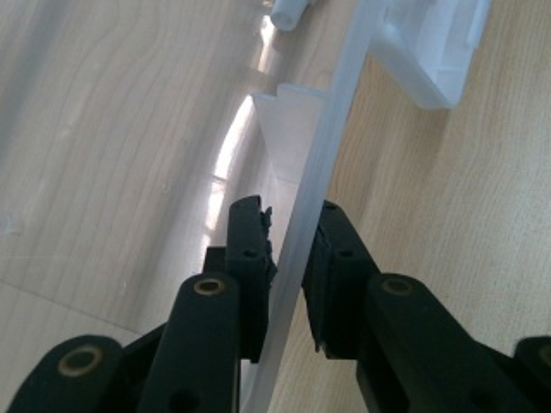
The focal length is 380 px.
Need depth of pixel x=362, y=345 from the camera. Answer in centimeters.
around 7.8 centimeters

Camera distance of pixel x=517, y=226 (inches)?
around 6.9 inches

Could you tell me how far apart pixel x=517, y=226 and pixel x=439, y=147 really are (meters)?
around 0.048 meters

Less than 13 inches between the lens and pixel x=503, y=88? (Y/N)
Y

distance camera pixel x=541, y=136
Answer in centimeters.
around 18.0 centimeters

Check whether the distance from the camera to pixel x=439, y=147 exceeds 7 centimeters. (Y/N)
Y

